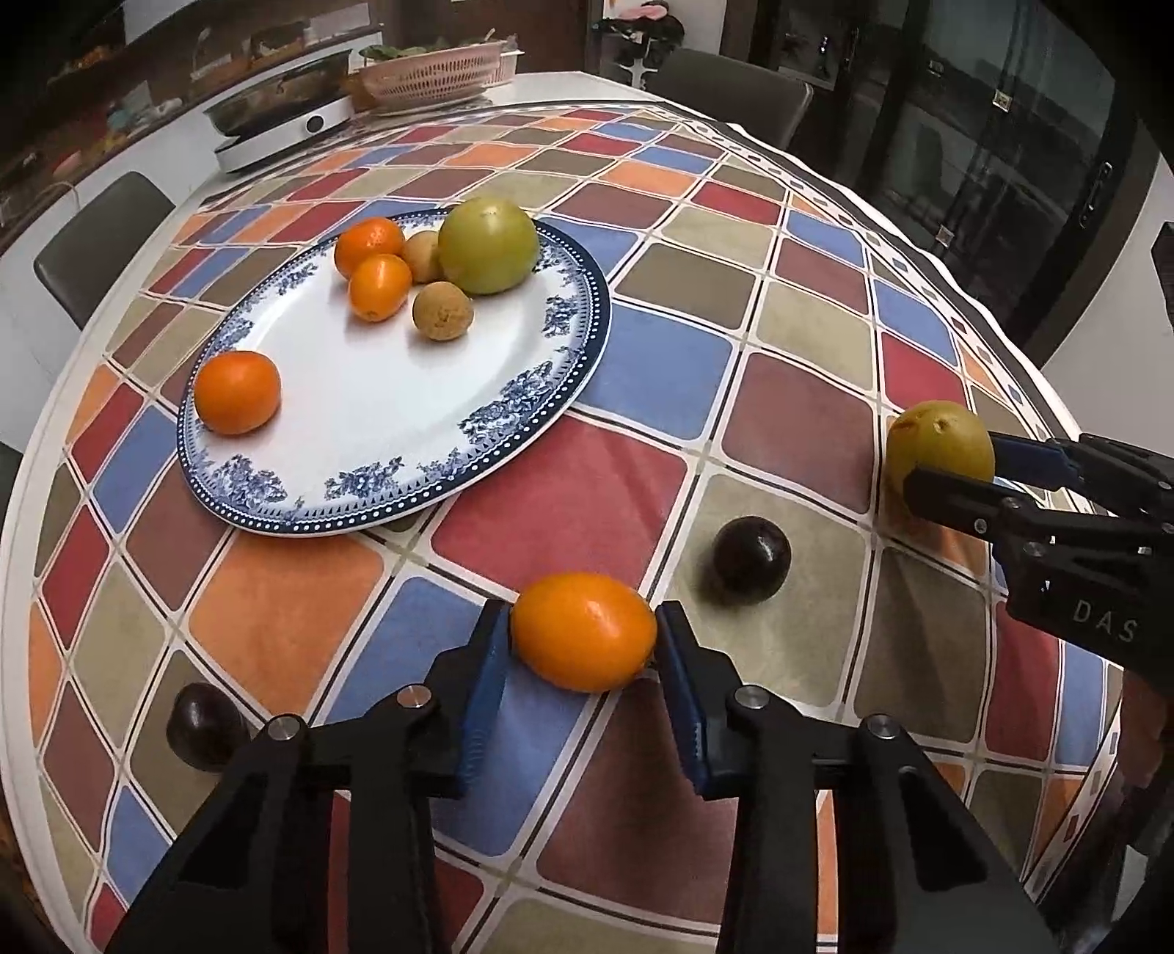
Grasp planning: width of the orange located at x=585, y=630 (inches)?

1.4 in

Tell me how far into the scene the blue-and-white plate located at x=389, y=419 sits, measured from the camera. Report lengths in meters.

0.161 m

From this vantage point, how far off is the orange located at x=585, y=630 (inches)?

4.0 in

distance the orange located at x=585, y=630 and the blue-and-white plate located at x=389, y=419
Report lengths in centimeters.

11.3 cm

